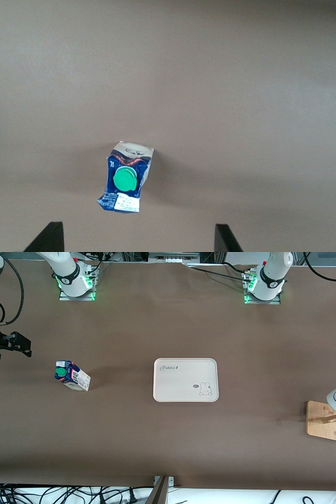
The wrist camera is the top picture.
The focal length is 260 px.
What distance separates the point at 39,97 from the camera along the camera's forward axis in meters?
0.54

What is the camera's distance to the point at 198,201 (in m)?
0.56

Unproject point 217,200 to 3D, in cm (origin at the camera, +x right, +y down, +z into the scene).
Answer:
(10.9, 16.5, 56.1)

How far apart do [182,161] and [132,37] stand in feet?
0.93

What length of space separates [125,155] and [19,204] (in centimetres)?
31.6

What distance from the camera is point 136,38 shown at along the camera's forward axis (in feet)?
1.76

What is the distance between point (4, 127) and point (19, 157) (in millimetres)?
71

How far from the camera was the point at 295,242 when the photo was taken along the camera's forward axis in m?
0.57

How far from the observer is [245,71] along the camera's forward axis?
546mm

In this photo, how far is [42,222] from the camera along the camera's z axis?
55.4 centimetres

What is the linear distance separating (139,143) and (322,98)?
397 millimetres

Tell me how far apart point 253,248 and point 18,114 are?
59.4 cm

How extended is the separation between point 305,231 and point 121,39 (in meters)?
0.58

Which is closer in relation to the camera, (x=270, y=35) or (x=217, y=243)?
(x=217, y=243)

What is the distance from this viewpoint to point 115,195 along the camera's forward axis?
1.139 feet

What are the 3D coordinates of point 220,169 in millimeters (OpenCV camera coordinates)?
(113, 95, 557)

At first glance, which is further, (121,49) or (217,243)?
(121,49)

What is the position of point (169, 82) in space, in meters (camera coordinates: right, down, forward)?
(0.004, -0.090, 0.543)

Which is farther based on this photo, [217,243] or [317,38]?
[317,38]

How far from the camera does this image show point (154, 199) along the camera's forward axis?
1.827 feet

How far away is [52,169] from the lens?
547 millimetres
